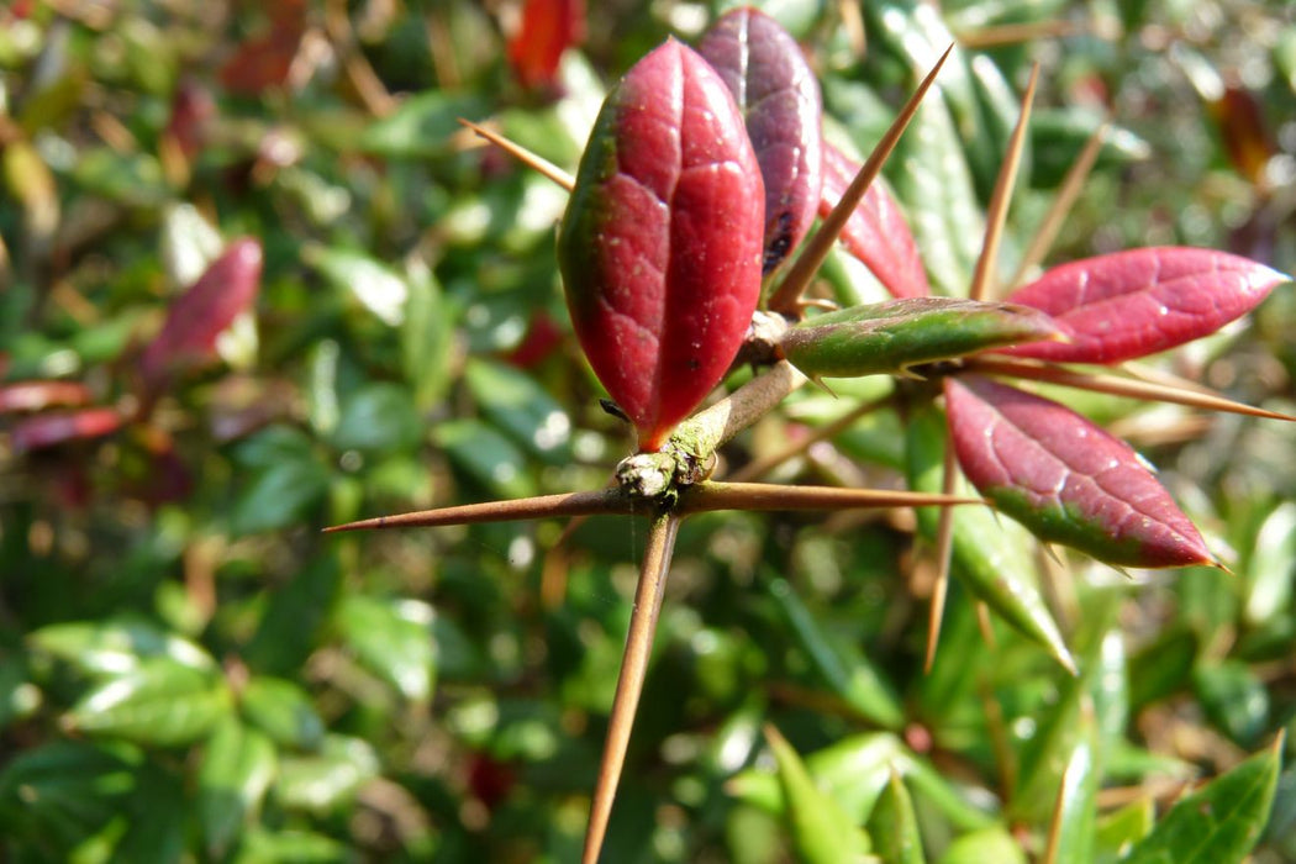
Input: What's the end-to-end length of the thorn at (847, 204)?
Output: Approx. 2 centimeters.
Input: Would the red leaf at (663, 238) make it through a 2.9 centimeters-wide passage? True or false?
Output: True.
